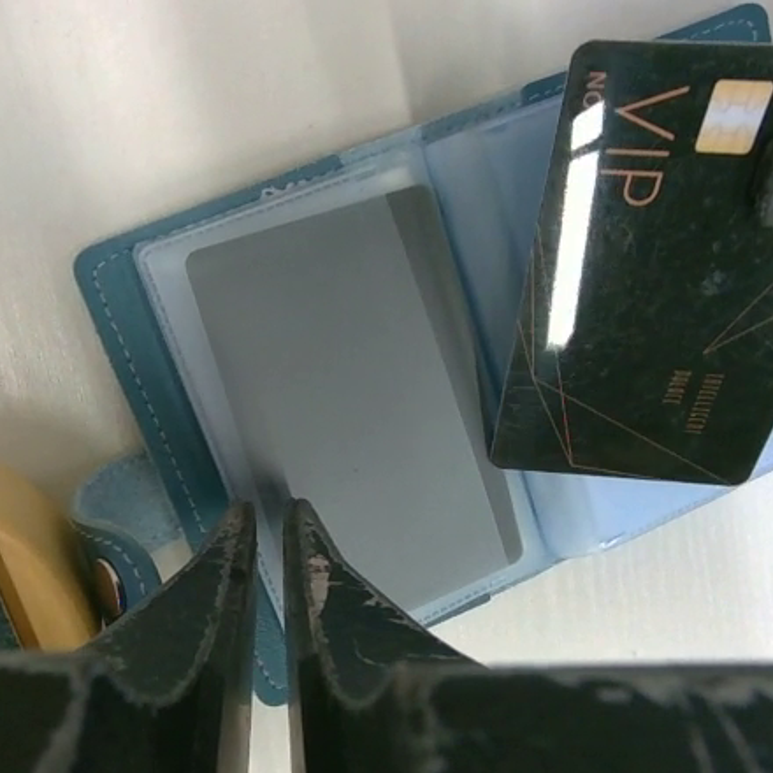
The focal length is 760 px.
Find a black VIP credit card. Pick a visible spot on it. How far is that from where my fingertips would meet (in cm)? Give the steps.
Where the fingertips would meet: pixel (269, 519), depth ≈ 14.9 cm
Black VIP credit card: pixel (679, 299), depth ≈ 13.4 cm
Forward = object depth - fingertip depth = 13.4 - 14.9 = -1.5 cm
Right of the fingertips ≈ 7.3 cm
Down from the fingertips ≈ -4.1 cm
Distance = √(forward² + right² + down²) = √((-1.5)² + 7.3² + (-4.1)²) = 8.5 cm
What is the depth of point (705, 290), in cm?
13.3
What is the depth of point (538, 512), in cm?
16.7
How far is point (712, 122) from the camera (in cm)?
11.9
